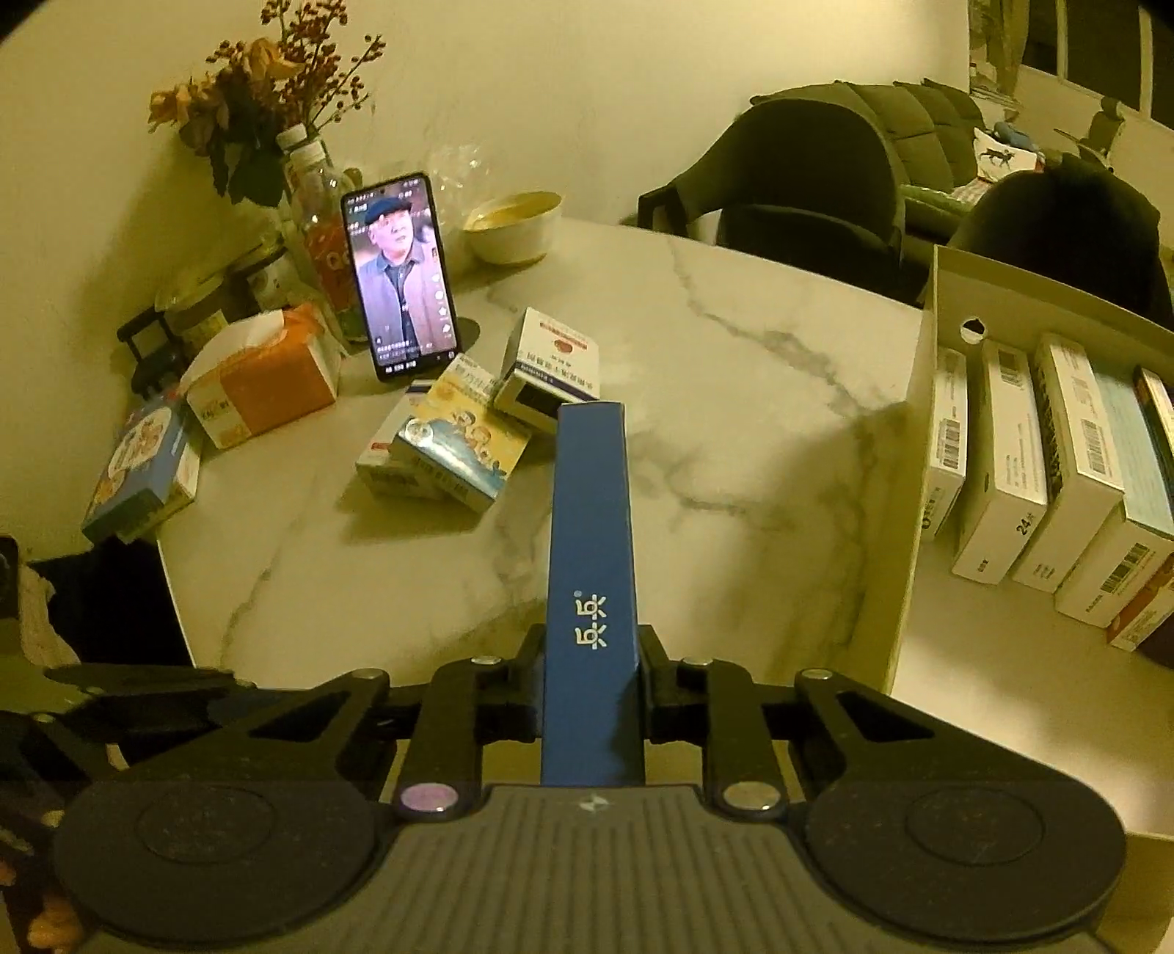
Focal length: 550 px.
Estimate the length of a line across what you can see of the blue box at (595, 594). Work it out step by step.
Real size ≈ 2.0 cm
Edges: (548, 594), (635, 594)
Size in the image = 635 − 548 = 87 px
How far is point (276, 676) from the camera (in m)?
0.260
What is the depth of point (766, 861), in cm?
4.4
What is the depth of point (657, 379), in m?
0.378
